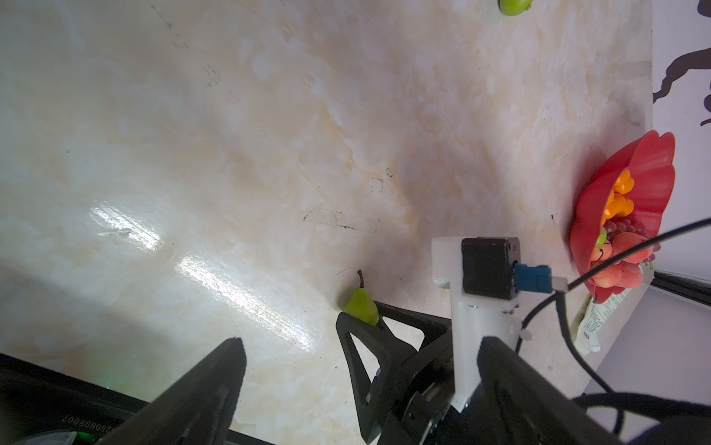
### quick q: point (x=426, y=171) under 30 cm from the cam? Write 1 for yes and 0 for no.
1

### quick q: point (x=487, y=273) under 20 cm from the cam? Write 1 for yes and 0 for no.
1

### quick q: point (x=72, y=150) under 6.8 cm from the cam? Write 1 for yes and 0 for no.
0

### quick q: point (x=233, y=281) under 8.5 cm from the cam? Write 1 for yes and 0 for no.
0

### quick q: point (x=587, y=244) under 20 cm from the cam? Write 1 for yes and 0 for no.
0

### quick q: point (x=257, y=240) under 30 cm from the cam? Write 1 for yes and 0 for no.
1

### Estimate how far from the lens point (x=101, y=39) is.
~12.7 cm

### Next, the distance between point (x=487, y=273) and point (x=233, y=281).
~17.2 cm

